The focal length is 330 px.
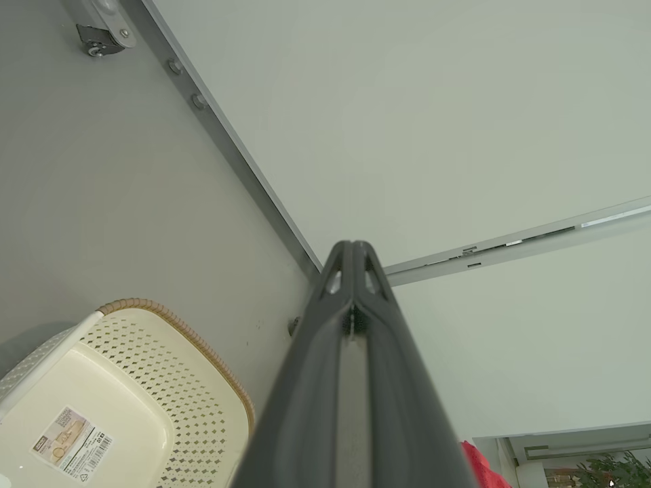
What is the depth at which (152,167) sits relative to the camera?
2.119 feet

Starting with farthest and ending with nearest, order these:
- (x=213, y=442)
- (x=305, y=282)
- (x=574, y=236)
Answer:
(x=305, y=282) > (x=574, y=236) > (x=213, y=442)

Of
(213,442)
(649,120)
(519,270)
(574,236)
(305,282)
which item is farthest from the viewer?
(305,282)

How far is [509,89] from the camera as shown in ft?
1.99

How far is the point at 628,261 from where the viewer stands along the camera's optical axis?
780 millimetres

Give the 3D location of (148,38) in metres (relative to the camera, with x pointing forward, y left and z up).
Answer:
(0.713, 0.385, 0.449)

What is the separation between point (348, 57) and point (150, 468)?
29.97 inches

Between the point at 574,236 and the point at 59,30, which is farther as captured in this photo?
the point at 574,236

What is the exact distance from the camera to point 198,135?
0.78 m

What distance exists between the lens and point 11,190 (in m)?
0.44

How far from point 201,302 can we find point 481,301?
2.474ft

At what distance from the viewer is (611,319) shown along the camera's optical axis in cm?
90.2

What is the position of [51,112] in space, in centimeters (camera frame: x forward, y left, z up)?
(50.5, 41.8, 20.1)

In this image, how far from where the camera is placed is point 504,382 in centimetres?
116.1

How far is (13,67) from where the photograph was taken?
470mm

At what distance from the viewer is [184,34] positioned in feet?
2.16

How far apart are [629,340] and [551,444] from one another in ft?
14.31

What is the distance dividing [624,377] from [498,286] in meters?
0.63

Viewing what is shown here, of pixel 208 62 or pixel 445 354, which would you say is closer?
pixel 208 62

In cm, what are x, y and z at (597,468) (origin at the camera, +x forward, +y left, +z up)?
(407.3, -356.2, -295.4)

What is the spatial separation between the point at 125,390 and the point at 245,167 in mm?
599

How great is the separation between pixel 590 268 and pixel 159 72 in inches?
44.84

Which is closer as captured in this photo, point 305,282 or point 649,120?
point 649,120
